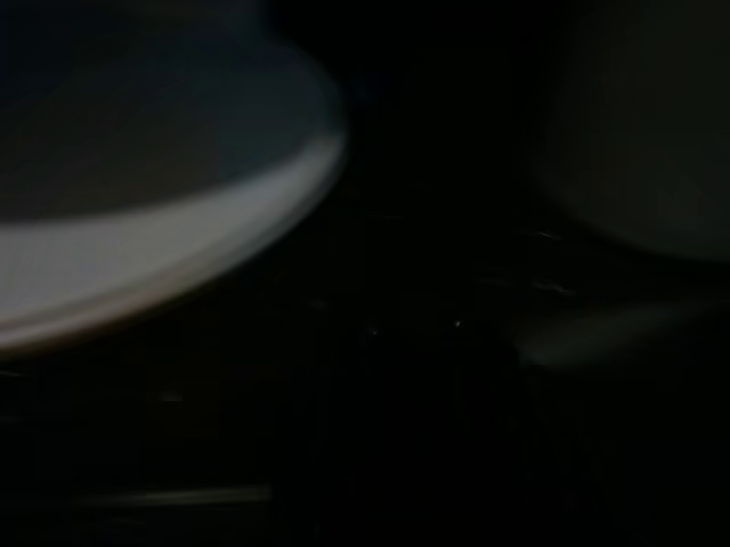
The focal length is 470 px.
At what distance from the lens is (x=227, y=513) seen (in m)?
0.100

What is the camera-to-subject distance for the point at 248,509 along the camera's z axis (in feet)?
0.329

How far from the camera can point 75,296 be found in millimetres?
138

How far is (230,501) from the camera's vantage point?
4.00 inches

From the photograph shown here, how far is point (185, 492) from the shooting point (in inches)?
4.09

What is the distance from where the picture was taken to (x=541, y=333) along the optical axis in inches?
4.79

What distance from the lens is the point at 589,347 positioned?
0.404ft

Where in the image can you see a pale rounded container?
[137, 245]

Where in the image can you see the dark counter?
[399,433]

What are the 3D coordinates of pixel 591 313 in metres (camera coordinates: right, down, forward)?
(0.062, 0.012, 0.127)

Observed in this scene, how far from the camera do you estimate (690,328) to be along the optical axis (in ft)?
0.421

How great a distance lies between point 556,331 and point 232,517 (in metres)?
0.091

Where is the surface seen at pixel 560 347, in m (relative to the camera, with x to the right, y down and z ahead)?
(0.051, 0.020, 0.121)
